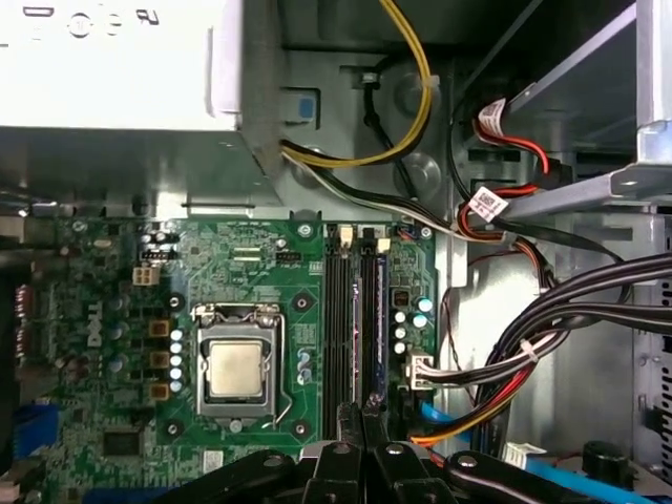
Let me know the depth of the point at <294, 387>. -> 248 millimeters or so.
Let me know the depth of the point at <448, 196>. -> 263 millimeters or so.
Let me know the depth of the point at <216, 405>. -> 240 millimeters or so.
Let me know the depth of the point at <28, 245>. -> 219 millimeters or so.
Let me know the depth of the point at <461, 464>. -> 102 millimeters or so.
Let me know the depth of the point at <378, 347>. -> 233 millimeters or so.
